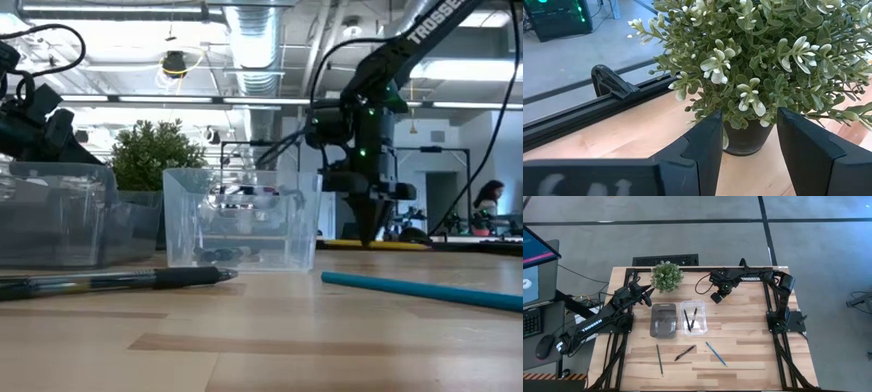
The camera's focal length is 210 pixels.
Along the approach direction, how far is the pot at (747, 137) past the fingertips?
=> 9.0 cm
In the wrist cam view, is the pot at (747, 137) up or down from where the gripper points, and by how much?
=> 7.5 cm down
